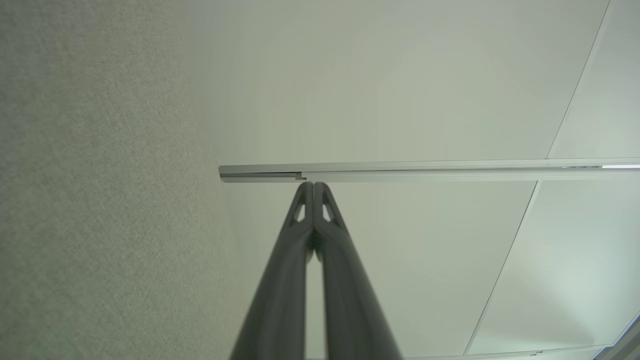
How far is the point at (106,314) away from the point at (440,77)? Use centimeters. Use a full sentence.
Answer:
The distance separating the point at (106,314) and the point at (440,77) is roughly 72.8 centimeters.
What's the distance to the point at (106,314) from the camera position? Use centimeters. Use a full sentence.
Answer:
The point at (106,314) sits 17.4 centimeters from the camera.
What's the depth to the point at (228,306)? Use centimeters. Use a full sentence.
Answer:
The range from the camera to the point at (228,306) is 40.1 centimeters.
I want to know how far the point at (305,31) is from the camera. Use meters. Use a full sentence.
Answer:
From the viewpoint of this photo, the point at (305,31) is 0.581 meters away.
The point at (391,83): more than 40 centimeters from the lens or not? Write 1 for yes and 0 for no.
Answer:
1
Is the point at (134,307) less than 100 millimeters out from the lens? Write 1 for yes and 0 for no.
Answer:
0
